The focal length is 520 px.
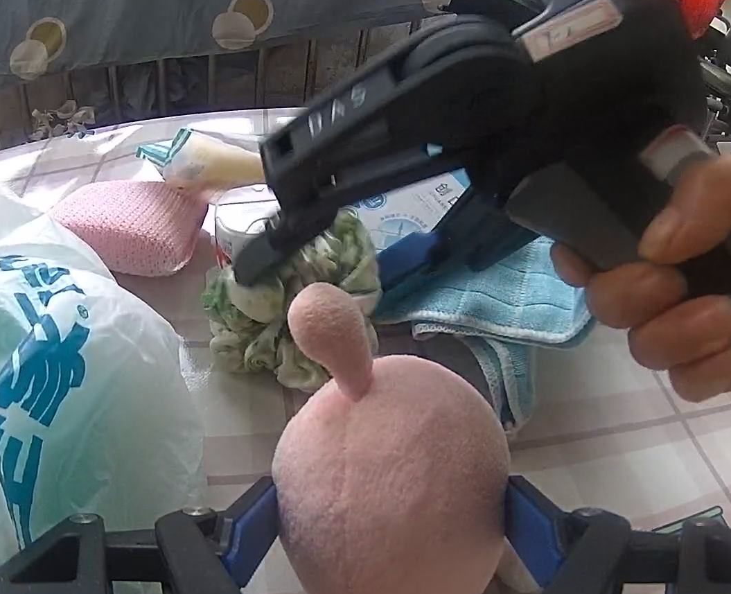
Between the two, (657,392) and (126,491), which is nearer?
(126,491)

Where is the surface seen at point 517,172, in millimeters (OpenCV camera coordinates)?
(47, -40, 153)

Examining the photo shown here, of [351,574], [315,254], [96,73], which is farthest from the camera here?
[96,73]

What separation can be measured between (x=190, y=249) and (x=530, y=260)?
0.590 ft

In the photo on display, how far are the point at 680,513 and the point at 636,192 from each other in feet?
0.54

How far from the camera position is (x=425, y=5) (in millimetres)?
1282

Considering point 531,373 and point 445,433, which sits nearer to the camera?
point 445,433

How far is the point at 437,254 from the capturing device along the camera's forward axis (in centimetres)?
22.8

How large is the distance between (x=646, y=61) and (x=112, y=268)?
0.26m

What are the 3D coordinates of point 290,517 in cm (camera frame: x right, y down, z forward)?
(-1.9, 5.3, 11.7)

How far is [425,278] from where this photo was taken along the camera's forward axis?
0.25 m

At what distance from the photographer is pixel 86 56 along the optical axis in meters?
1.12

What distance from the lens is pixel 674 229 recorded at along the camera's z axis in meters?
0.12

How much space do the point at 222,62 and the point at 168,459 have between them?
142.9cm

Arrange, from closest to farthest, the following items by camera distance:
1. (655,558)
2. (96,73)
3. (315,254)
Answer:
(655,558) → (315,254) → (96,73)

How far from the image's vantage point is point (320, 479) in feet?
0.38

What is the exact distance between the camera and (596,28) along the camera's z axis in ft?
0.39

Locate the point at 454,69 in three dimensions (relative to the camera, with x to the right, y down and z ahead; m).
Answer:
(0.023, -0.061, 0.126)

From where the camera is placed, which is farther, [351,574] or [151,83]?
[151,83]

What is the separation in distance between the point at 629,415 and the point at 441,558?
18.3cm

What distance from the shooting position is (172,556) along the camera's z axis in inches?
3.06

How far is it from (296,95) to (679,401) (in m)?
1.42

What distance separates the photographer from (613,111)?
0.14m
